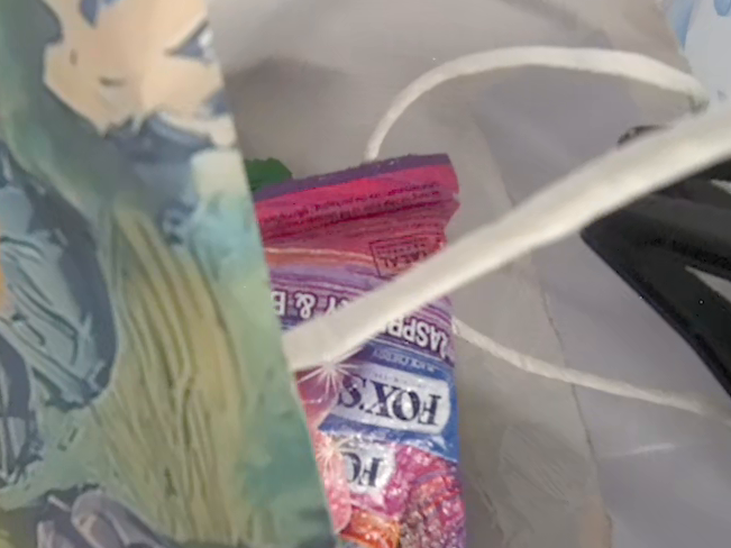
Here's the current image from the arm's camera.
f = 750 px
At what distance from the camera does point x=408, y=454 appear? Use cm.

roughly 16 cm

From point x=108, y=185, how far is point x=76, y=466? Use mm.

roughly 38 mm

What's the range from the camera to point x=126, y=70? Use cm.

roughly 8 cm

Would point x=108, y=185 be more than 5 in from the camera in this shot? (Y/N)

N

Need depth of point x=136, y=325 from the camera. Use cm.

roughly 8 cm

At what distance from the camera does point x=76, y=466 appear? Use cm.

roughly 10 cm

